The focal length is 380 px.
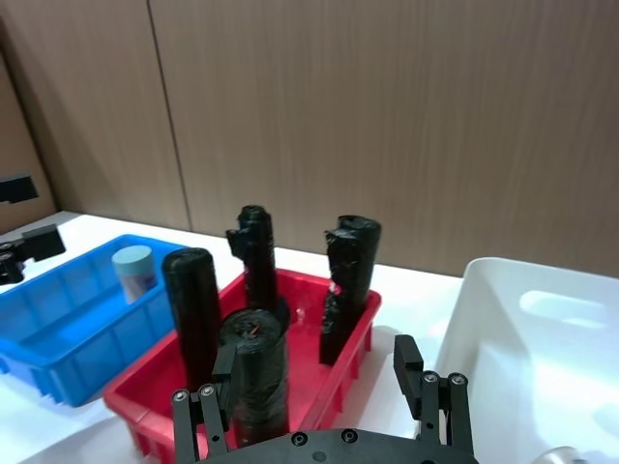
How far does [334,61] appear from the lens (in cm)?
52.6

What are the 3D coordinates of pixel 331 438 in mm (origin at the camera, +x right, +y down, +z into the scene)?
(7, 58, 107)

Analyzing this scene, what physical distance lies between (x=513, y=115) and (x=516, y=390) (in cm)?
32.2

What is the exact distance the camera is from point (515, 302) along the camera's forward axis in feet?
1.336

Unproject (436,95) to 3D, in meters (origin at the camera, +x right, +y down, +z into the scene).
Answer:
(0.168, -0.179, 0.494)

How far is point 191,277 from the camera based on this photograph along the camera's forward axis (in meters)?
0.326

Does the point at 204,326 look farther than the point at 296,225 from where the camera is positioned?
No

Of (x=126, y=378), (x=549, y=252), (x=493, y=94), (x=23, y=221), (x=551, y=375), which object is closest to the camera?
(x=126, y=378)

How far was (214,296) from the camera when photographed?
13.57 inches

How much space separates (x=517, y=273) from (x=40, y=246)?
41.8 cm

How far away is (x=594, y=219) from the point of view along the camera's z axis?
48.3 cm

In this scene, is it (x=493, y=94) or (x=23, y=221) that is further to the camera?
(x=23, y=221)

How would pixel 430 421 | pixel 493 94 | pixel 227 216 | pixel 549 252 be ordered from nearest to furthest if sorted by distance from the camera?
pixel 430 421 < pixel 493 94 < pixel 549 252 < pixel 227 216

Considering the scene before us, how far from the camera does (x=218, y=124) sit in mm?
640

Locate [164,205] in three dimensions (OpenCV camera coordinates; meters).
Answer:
(-0.287, -0.055, 0.764)

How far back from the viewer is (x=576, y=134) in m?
0.452

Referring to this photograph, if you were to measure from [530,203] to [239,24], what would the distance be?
0.481 metres

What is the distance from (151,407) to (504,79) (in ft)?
1.743

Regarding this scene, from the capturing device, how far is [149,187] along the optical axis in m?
0.759

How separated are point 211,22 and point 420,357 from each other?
0.591 m

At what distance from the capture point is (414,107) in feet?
1.678

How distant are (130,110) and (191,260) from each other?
49.9 centimetres

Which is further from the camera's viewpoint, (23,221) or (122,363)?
(23,221)
